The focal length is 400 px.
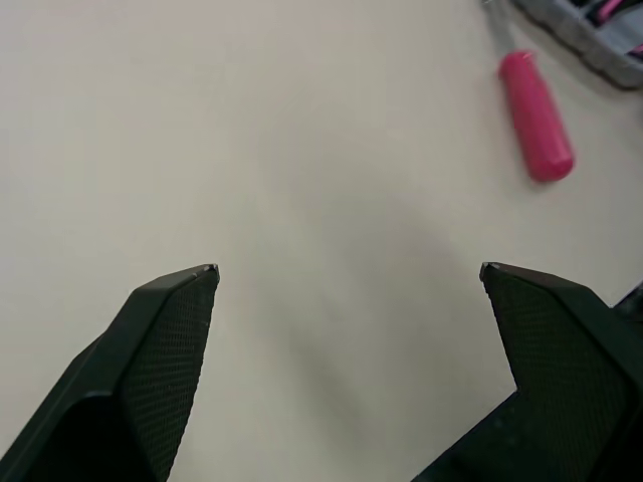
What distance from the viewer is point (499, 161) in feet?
0.722

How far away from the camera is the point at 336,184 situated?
21.3 cm

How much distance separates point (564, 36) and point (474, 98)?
85mm

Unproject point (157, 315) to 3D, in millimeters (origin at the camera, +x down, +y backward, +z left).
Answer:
(13, -66, 28)

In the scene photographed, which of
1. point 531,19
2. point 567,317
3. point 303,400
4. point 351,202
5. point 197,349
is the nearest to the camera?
point 567,317

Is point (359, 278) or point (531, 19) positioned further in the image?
point (531, 19)

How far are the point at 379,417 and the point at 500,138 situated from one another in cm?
16.6

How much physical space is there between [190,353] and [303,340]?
0.358 ft

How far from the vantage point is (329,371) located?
0.183 metres

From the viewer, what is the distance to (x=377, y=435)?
17.5cm

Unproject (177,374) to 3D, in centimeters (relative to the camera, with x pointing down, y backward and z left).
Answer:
(2.5, -7.4, 2.7)

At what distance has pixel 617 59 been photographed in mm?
232

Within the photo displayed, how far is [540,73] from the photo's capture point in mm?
242

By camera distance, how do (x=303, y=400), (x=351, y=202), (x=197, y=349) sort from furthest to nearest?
(x=351, y=202) > (x=303, y=400) > (x=197, y=349)

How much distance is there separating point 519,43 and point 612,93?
64 mm

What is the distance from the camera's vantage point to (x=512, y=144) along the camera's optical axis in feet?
0.739

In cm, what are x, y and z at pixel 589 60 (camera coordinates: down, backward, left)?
(-11.5, -24.6, -17.0)

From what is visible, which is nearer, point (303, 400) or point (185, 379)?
point (185, 379)

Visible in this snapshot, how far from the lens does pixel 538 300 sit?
7.5cm

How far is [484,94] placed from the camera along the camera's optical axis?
23.5cm

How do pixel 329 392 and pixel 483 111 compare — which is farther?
pixel 483 111

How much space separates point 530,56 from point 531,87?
26 millimetres
